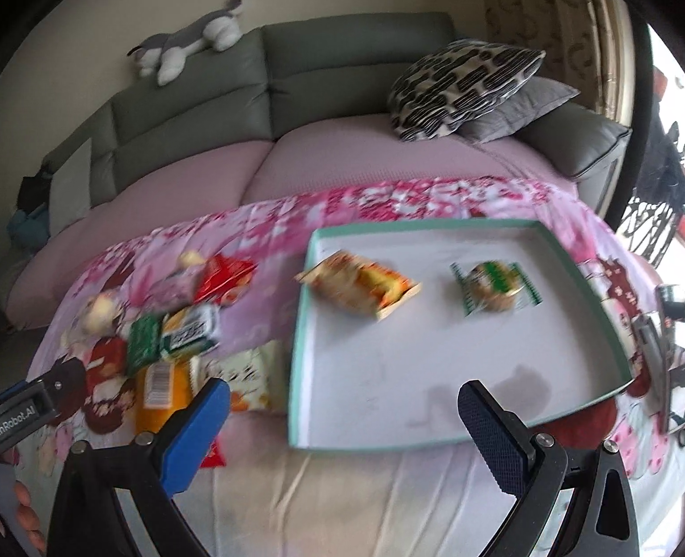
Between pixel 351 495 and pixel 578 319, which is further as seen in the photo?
pixel 578 319

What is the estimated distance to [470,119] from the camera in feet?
1.613

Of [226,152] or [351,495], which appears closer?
[351,495]

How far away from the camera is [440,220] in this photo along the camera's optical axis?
295 mm

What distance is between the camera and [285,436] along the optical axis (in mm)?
179

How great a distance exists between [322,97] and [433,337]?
3.007 feet

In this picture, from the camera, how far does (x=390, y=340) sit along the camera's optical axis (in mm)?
226

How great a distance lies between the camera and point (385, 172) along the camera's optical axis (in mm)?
462

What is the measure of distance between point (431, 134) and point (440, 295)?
0.449m

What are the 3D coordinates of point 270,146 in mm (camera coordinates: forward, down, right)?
(872, -471, -251)

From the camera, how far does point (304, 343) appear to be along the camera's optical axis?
0.221 meters

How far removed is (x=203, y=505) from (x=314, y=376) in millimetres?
146

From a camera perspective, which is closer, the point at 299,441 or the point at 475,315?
the point at 299,441

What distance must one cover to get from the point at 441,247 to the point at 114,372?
41.1cm

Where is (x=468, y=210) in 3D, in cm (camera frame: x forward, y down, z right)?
(35.3, -9.9, 17.9)

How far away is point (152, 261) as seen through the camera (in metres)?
0.363

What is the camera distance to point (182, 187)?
24.57 inches
